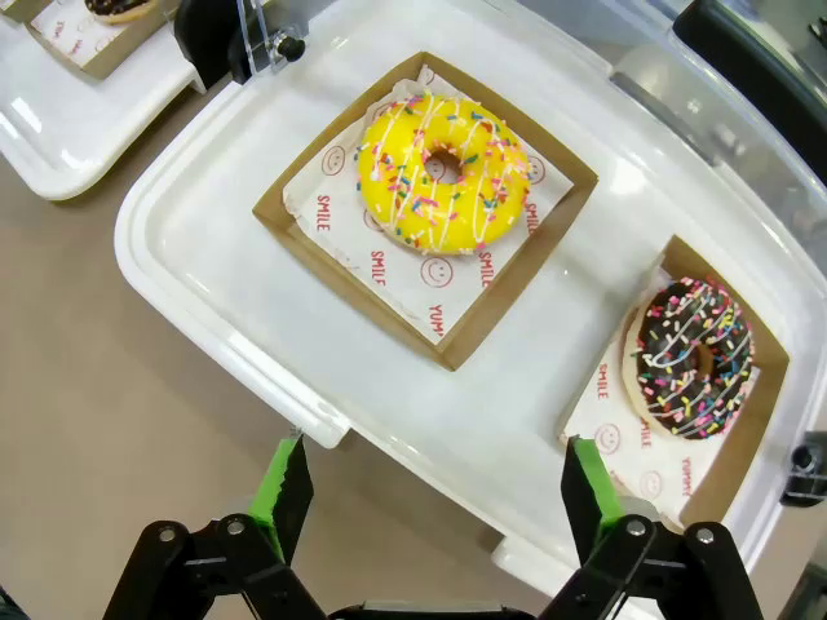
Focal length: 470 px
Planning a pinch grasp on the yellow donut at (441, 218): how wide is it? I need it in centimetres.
It's about 9 centimetres across.
